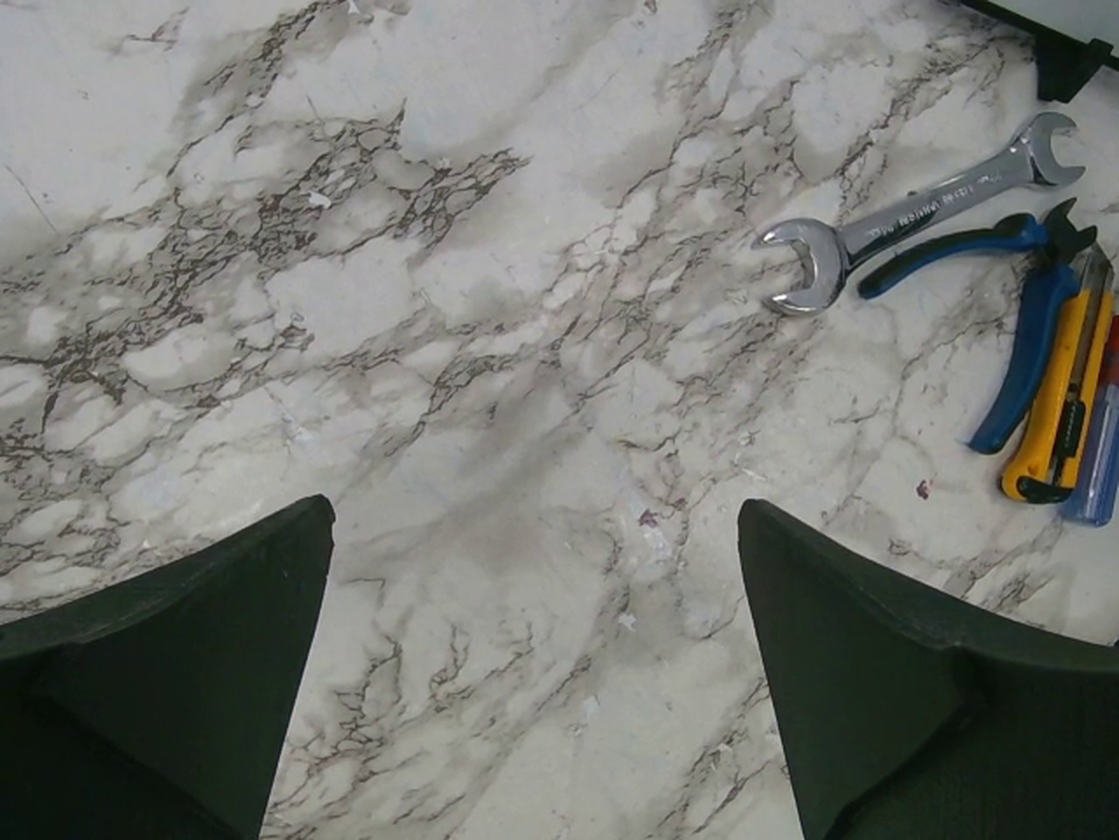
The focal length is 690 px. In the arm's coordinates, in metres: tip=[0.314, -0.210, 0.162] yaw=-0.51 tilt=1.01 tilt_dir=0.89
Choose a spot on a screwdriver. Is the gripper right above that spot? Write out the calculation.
Screwdriver: at (1090, 506)
Where the gripper would land: (460, 510)
Error right in the picture ~ 0.330 m
Error up in the picture ~ 0.000 m
Picture right, in the arm's axes = (cos(yaw), sin(yaw)) = (cos(-0.51), sin(-0.51)) = (0.873, -0.488)
Picture up, in the arm's axes = (-sin(yaw), cos(yaw)) = (0.488, 0.873)
Move = error right * picture right + error up * picture up = 0.330 * (0.873, -0.488) + 0.000 * (0.488, 0.873) = (0.288, -0.161) m
Goal = tip + move = (0.314, -0.210) + (0.288, -0.161) = (0.602, -0.371) m
Length of the move = sqrt(0.288**2 + (-0.161)**2) = 0.330 m
Lined up (within 0.02 m)? 0.330 >= 0.02, so no
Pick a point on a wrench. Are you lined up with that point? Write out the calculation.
Wrench: at (829, 252)
Where the gripper would land: (460, 510)
Error right in the picture ~ 0.177 m
Error up in the picture ~ 0.124 m
Picture right, in the arm's axes = (cos(yaw), sin(yaw)) = (cos(-0.51), sin(-0.51)) = (0.873, -0.488)
Picture up, in the arm's axes = (-sin(yaw), cos(yaw)) = (0.488, 0.873)
Move = error right * picture right + error up * picture up = 0.177 * (0.873, -0.488) + 0.124 * (0.488, 0.873) = (0.215, 0.022) m
Goal = tip + move = (0.314, -0.210) + (0.215, 0.022) = (0.529, -0.188) m
Length of the move = sqrt(0.215**2 + 0.022**2) = 0.216 m
Lined up (within 0.02 m)? 0.216 >= 0.02, so no
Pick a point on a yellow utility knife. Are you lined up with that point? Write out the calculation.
Yellow utility knife: at (1039, 476)
Where the gripper would land: (460, 510)
Error right in the picture ~ 0.295 m
Error up in the picture ~ 0.015 m
Picture right, in the arm's axes = (cos(yaw), sin(yaw)) = (cos(-0.51), sin(-0.51)) = (0.873, -0.488)
Picture up, in the arm's axes = (-sin(yaw), cos(yaw)) = (0.488, 0.873)
Move = error right * picture right + error up * picture up = 0.295 * (0.873, -0.488) + 0.015 * (0.488, 0.873) = (0.265, -0.131) m
Goal = tip + move = (0.314, -0.210) + (0.265, -0.131) = (0.579, -0.341) m
Length of the move = sqrt(0.265**2 + (-0.131)**2) = 0.296 m
Lined up (within 0.02 m)? 0.296 >= 0.02, so no
